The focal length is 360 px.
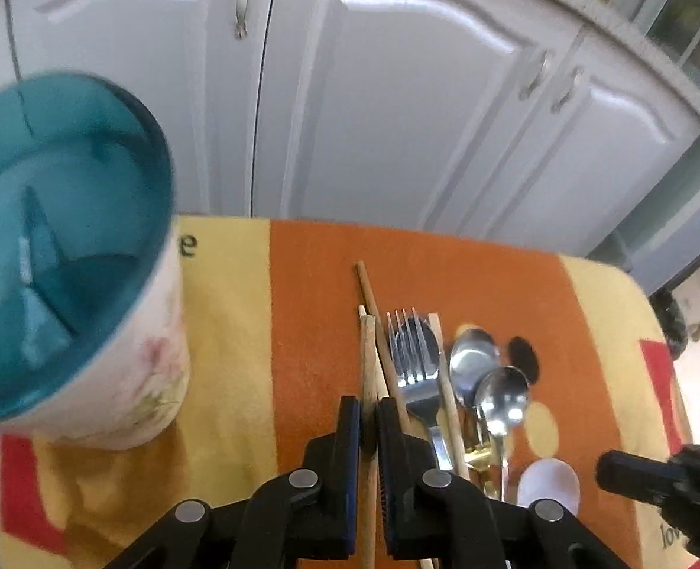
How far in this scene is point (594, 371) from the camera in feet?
0.802

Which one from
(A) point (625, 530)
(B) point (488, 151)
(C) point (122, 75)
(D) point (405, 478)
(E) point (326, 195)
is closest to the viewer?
(D) point (405, 478)

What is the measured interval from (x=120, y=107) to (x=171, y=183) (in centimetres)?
4.2

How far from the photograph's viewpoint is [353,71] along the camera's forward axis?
484 millimetres

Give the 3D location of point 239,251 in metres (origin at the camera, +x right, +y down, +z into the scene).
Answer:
(-0.073, -0.023, 0.234)

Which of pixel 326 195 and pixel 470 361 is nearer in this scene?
pixel 470 361

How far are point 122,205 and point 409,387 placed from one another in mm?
172

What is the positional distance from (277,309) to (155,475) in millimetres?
119

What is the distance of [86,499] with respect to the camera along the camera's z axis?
5.02 inches

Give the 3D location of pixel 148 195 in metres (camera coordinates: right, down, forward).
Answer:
(-0.063, -0.029, 0.099)

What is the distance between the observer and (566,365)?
24.1 cm

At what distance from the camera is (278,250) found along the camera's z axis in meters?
0.241

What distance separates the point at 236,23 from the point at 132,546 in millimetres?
548

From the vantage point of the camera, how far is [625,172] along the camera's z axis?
62.5 cm

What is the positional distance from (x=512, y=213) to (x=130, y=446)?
0.814 m

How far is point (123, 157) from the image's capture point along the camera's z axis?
0.359 feet

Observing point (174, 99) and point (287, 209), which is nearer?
point (174, 99)

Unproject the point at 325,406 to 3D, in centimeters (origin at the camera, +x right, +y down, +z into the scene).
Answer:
(-1.4, 6.5, 19.0)

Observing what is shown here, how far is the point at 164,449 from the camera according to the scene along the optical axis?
15.6cm

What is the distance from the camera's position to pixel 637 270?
75.6cm

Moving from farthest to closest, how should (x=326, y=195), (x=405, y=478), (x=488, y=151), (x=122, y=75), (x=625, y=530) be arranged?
(x=326, y=195)
(x=488, y=151)
(x=122, y=75)
(x=625, y=530)
(x=405, y=478)

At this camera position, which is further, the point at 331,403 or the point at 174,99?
the point at 174,99

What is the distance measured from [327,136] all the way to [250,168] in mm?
152
